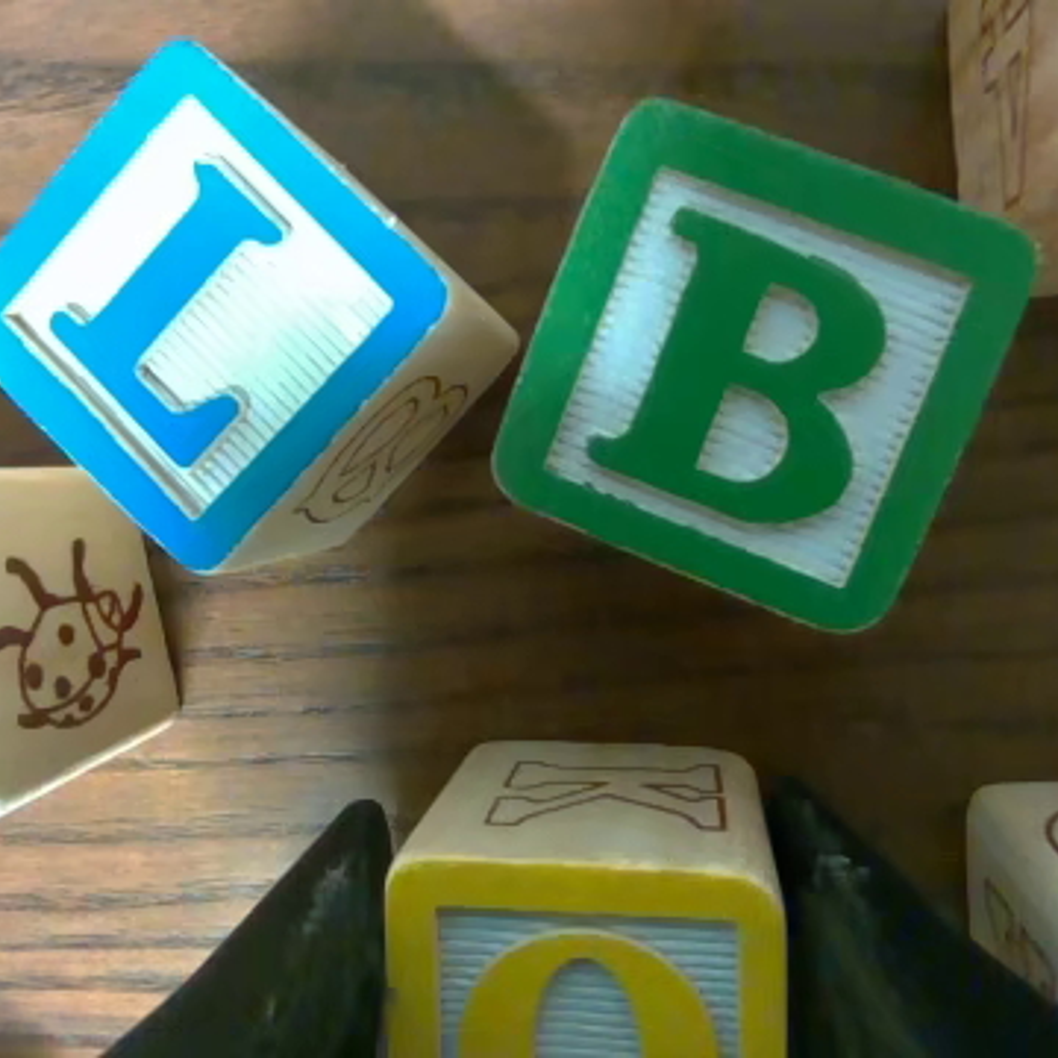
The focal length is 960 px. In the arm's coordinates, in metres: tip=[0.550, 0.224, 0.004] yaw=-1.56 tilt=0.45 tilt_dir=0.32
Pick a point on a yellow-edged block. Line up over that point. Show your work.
Yellow-edged block: at (589, 927)
Going straight down, the gripper lands at: (546, 874)
Error right in the image ≈ 0.006 m
Error up in the image ≈ 0.005 m (measured parallel to the ground, though from here the point appears below the landing spot)
Image right, in the arm's axes = (cos(yaw), sin(yaw)) = (cos(-1.56), sin(-1.56)) = (0.011, -1.000)
Image up, in the arm's axes = (-sin(yaw), cos(yaw)) = (1.000, 0.011)
Move = error right * image right + error up * image up = 0.006 * (0.011, -1.000) + 0.005 * (1.000, 0.011) = (0.005, -0.006) m
New position = tip + move = (0.550, 0.224) + (0.005, -0.006) = (0.555, 0.218) m
Length of the move = sqrt(0.005^2 + (-0.006)^2) = 0.008 m
Lined up to begin with (within 0.02 m)? 0.008 < 0.02, so yes
